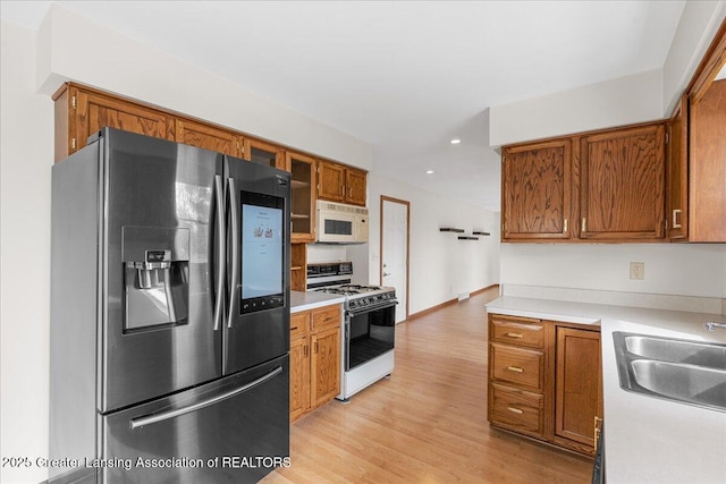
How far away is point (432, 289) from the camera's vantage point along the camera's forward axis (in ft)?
22.6

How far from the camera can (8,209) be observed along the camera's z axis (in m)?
1.75

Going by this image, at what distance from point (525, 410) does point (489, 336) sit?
527 millimetres

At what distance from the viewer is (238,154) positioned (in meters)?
2.54

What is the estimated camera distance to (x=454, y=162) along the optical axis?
4559mm

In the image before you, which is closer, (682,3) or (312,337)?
(682,3)

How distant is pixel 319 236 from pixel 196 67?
1.57 m

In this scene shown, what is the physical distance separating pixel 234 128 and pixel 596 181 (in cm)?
257

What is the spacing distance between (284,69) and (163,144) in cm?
107

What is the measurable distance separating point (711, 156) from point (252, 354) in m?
2.50

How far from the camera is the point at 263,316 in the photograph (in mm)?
1894

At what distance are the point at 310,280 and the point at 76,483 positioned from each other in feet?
7.96

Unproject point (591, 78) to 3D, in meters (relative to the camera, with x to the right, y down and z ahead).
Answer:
(1.54, -1.10, 2.34)

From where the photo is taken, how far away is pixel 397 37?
1879 millimetres

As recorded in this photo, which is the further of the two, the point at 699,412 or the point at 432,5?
the point at 432,5

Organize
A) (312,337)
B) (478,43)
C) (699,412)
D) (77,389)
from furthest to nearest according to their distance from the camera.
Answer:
(312,337) → (478,43) → (77,389) → (699,412)

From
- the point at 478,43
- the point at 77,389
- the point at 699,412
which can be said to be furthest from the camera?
the point at 478,43

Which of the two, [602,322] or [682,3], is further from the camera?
[602,322]

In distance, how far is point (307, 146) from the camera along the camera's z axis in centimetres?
304

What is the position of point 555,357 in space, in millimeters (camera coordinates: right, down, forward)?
(1239, 746, 2240)

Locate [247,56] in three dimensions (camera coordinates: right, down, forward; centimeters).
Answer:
(-69, -112, 208)

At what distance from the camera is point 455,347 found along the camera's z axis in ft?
14.9

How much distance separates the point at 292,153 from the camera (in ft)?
9.72
